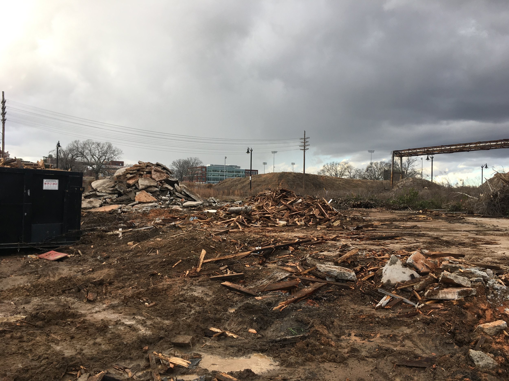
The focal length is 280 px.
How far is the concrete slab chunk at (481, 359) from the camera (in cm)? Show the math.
Edge pixels: (469, 349), (495, 367)
True span ~ 32.3 cm
Span in the image = sqrt((495 - 469)**2 + (367 - 349)**2) = 32 px
Distance from the camera = focal length * true span / span in the image = 280 * 32.3 / 32 = 282.6 cm
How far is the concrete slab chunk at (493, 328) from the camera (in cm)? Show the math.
Edge pixels: (476, 330), (506, 323)
True span ~ 35.6 cm
Span in the image = sqrt((506 - 476)**2 + (330 - 323)**2) = 31 px
Distance from the camera = focal length * true span / span in the image = 280 * 35.6 / 31 = 321.5 cm
